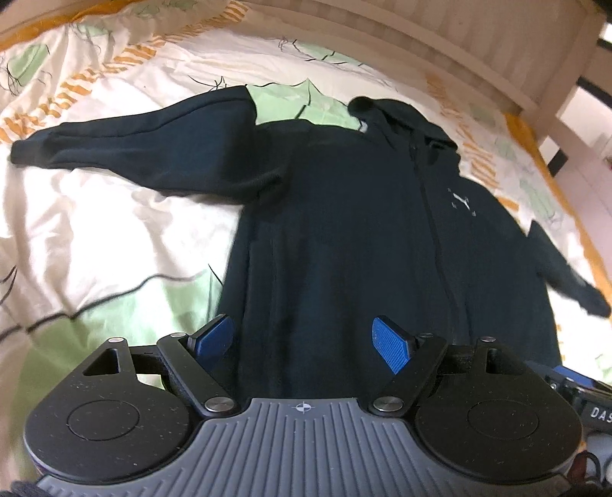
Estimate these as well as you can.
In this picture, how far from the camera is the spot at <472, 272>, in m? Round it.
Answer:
0.28
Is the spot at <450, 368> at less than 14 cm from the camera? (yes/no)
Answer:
yes
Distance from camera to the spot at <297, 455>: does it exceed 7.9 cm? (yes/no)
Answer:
no
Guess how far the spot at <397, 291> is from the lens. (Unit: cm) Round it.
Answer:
24
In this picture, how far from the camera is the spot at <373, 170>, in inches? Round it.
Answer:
13
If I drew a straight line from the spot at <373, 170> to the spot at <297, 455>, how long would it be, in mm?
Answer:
334
